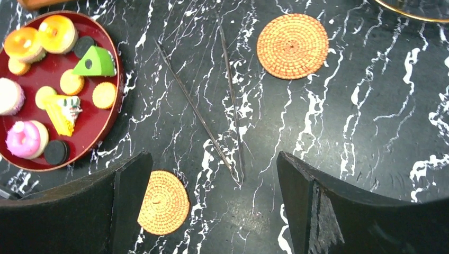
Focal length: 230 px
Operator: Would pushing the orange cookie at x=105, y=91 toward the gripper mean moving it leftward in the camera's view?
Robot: no
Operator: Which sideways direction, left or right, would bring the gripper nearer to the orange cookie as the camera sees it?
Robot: left
